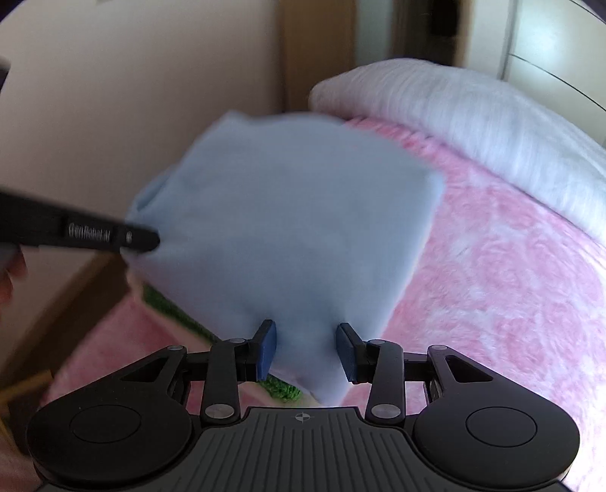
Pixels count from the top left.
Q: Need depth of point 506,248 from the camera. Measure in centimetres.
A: 34.9 centimetres
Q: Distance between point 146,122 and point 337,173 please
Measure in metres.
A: 1.022 metres
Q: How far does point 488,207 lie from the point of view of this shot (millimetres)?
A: 403 millimetres
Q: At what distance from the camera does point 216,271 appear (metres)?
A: 0.178 metres
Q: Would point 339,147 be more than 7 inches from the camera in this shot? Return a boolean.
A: true
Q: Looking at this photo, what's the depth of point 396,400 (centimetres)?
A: 6.2 centimetres
